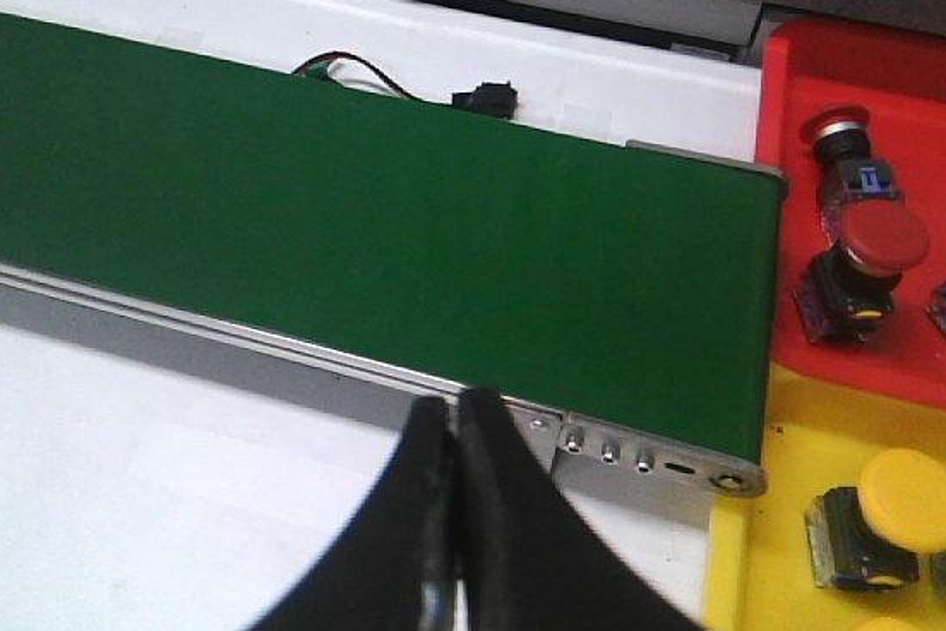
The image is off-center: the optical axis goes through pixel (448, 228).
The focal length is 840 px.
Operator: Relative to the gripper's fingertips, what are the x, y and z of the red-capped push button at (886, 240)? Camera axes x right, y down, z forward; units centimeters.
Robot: (19.1, -2.7, 26.1)
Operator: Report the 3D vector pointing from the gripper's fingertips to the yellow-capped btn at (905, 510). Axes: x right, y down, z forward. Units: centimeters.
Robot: (16.2, 6.9, 19.1)
